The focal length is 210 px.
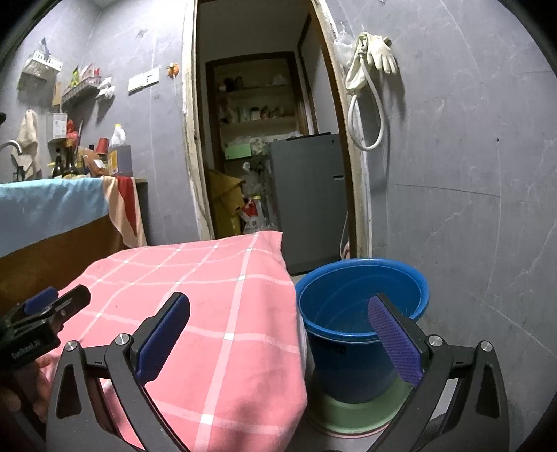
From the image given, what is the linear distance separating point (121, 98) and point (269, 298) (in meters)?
1.129

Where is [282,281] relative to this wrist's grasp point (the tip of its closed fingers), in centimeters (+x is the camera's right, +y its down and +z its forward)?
(0.7, 3.4, 17.2)

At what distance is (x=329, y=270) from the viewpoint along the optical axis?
48.7 cm

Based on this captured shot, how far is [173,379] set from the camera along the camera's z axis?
143 mm

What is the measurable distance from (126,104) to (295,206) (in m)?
1.098

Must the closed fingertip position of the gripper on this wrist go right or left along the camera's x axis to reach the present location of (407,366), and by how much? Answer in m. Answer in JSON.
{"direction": "right", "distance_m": 0.052}

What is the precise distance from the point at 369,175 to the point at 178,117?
879 mm

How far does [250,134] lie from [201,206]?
1423 millimetres

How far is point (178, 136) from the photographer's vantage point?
777 millimetres

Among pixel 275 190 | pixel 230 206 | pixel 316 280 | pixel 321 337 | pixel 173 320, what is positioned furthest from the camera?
pixel 230 206

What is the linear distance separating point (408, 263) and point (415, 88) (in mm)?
701

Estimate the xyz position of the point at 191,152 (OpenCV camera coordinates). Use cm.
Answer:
(-35.6, -33.4, 80.6)

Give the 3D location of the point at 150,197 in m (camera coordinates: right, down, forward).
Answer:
(-0.550, -0.151, 0.818)

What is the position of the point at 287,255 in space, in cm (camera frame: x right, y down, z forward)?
(6.7, 14.3, 132.4)

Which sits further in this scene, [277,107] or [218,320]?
[277,107]

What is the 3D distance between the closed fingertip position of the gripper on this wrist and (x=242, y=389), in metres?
0.105

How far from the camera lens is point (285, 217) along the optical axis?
1264 mm

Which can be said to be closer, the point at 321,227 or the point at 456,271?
the point at 456,271

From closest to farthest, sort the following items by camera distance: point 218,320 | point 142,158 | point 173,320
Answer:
point 173,320 → point 218,320 → point 142,158

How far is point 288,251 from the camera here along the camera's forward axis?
1.318 m

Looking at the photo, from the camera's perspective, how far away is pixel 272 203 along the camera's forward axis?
150.3 cm

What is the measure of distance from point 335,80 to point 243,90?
1423 millimetres

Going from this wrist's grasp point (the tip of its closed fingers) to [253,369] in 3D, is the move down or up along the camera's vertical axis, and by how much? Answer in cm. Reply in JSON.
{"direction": "down", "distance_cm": 9.1}

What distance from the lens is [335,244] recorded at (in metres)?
1.342

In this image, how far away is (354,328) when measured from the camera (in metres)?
0.518

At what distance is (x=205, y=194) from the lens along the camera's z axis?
88.2cm

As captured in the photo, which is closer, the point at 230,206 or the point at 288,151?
the point at 288,151
